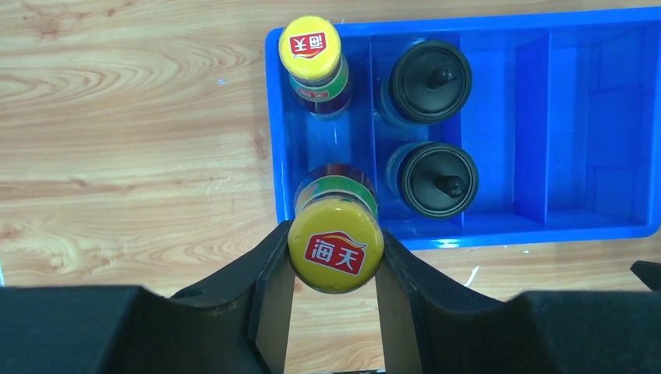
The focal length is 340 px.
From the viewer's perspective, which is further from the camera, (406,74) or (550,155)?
(550,155)

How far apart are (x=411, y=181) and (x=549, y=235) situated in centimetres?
14.7

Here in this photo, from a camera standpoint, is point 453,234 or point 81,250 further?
point 81,250

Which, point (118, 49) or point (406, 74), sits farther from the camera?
point (118, 49)

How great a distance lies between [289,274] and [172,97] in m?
0.323

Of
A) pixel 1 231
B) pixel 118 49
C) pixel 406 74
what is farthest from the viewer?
pixel 1 231

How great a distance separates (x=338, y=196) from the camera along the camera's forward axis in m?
0.119

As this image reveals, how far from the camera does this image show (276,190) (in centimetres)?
29.8

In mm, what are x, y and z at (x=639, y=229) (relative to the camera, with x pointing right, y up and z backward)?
(277, -36, -303)

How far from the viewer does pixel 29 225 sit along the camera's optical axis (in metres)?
0.387

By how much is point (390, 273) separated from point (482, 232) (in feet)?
0.805

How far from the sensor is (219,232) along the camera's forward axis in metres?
0.390

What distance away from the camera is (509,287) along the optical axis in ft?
1.313

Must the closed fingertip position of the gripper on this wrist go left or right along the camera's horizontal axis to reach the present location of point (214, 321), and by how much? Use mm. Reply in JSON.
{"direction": "left", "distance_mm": 19}

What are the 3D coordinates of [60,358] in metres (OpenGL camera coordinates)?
(-0.025, -0.015, -0.030)

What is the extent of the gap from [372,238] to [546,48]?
30.8 centimetres

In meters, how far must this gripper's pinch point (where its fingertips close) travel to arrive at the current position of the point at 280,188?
0.157

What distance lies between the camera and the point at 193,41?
36.1cm

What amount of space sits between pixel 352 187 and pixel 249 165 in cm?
26.5

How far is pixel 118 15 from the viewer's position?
35.7 centimetres

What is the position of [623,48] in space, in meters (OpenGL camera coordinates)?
(0.274, 0.136, -0.318)

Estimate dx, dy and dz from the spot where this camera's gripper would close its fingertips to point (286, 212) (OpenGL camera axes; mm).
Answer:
(-44, -1, -152)

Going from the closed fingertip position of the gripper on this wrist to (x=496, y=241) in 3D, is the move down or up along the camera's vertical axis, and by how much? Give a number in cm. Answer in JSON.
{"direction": "down", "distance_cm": 2.8}

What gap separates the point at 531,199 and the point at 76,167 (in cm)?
50.0

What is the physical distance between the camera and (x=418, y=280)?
0.085m

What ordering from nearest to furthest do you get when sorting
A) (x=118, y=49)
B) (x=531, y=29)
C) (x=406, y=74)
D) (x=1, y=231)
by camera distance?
(x=406, y=74) → (x=531, y=29) → (x=118, y=49) → (x=1, y=231)

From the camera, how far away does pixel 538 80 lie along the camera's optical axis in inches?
12.81
